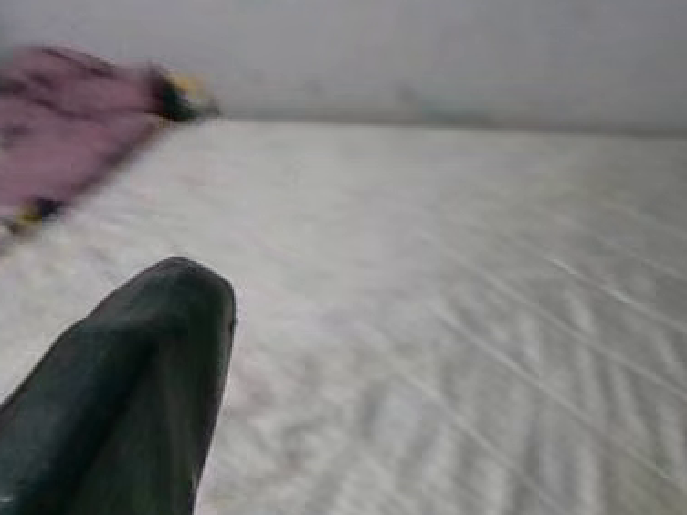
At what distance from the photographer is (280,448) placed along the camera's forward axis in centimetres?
66.4

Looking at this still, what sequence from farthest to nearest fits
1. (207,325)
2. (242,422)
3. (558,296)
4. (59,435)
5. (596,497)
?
(558,296) > (242,422) > (596,497) > (207,325) > (59,435)

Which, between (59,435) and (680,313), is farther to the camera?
(680,313)

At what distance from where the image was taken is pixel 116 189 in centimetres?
122.9

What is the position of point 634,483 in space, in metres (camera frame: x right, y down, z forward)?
(0.240, 0.186, 0.586)

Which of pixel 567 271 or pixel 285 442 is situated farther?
pixel 567 271

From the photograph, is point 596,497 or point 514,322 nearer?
point 596,497

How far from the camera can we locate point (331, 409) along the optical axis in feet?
2.30

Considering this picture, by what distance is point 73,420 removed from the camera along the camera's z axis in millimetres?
65

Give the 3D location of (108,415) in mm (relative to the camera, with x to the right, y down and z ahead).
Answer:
(-20, 14, 67)

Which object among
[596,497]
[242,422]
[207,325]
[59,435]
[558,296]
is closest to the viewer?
[59,435]

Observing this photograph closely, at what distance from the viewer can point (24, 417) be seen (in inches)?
2.58

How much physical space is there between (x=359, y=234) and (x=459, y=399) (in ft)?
1.21

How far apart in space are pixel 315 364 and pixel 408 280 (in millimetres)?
188

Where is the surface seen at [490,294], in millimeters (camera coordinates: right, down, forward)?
(173, 44, 855)

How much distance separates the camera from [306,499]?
0.61 metres

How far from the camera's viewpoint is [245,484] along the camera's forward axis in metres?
0.63

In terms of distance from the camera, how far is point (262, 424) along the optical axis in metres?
0.69

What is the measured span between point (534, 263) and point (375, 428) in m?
0.35

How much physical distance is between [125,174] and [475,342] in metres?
0.75

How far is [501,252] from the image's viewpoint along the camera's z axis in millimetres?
940

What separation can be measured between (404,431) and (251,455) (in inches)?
5.37

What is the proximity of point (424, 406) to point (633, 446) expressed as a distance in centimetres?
19.1
